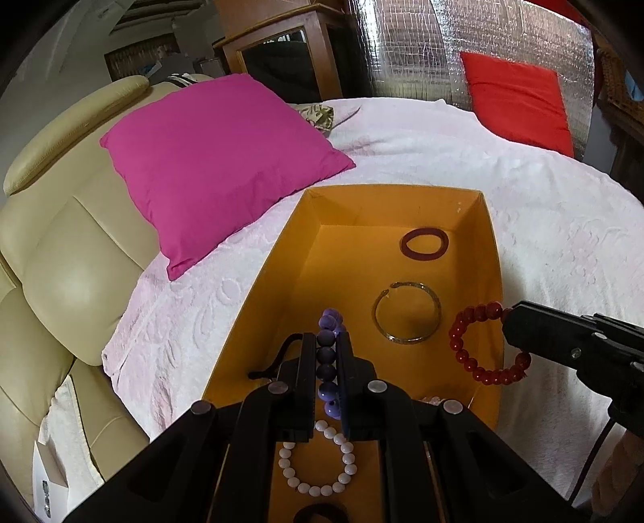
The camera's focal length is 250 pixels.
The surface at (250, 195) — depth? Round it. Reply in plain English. The camera is separated from the surface at (250, 195) by 35 centimetres.
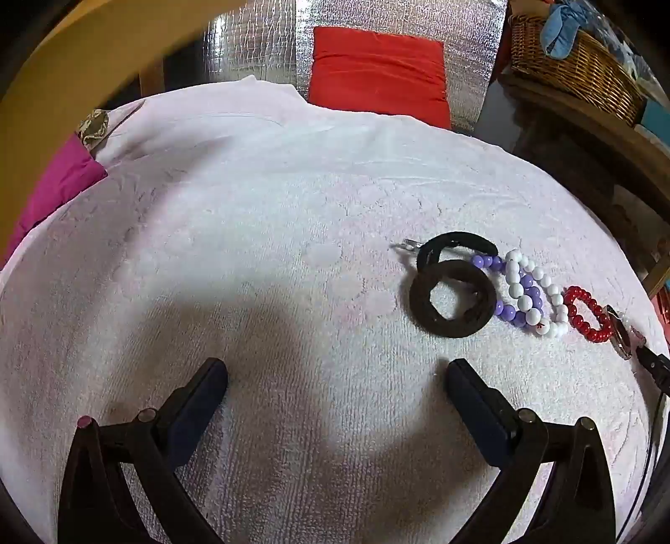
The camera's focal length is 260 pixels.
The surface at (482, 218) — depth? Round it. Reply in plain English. The camera is separated from the surface at (482, 218) by 20 centimetres.
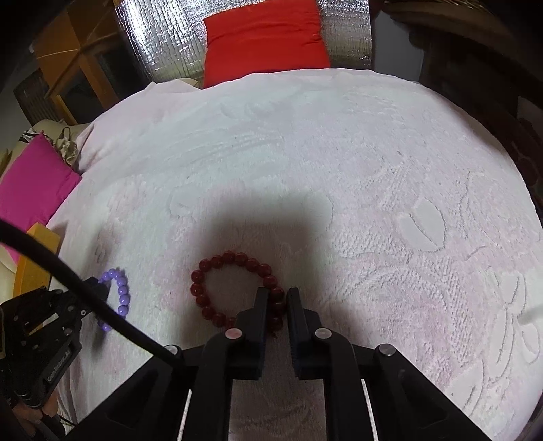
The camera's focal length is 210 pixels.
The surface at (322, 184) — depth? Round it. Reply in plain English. The camera is separated from the surface at (322, 184) by 17 centimetres.
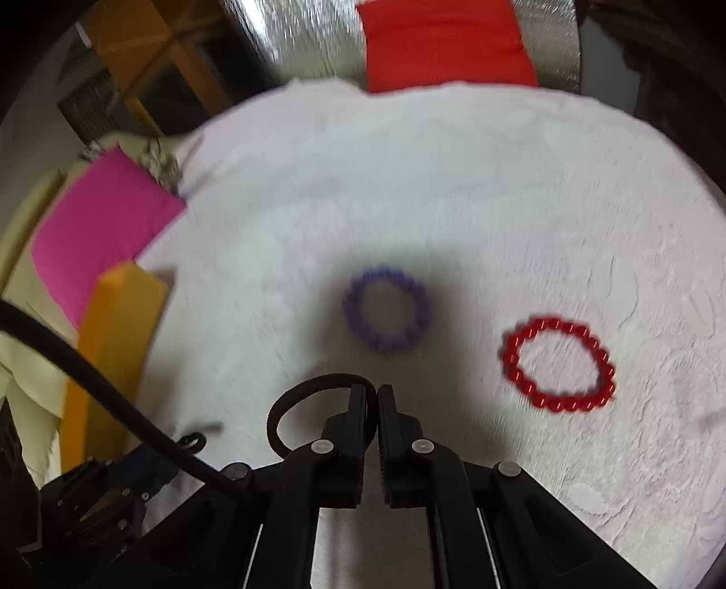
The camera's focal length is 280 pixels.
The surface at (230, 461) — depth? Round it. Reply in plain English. The camera is separated from the surface at (230, 461) by 16 centimetres.
